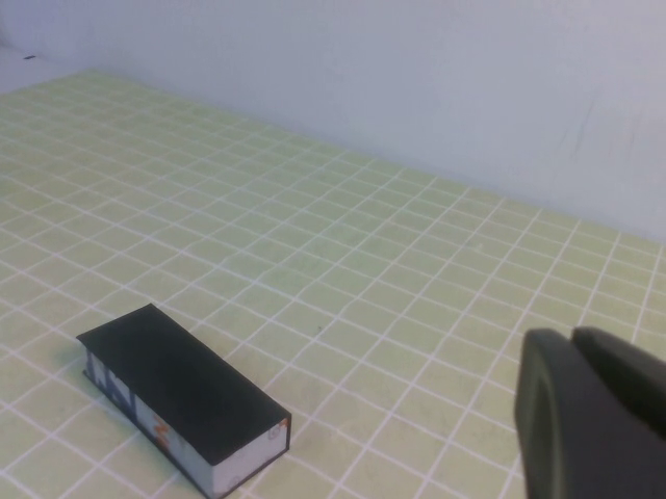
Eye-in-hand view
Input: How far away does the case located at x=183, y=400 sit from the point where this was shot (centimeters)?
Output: 45 centimeters
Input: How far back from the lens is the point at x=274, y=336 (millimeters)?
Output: 581 millimeters
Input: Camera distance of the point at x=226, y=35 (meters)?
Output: 1.00 meters
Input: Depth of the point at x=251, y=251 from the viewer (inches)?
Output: 28 inches
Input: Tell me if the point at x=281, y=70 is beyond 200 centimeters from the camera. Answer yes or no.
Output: no
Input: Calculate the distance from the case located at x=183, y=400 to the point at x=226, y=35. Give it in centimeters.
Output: 71 centimeters
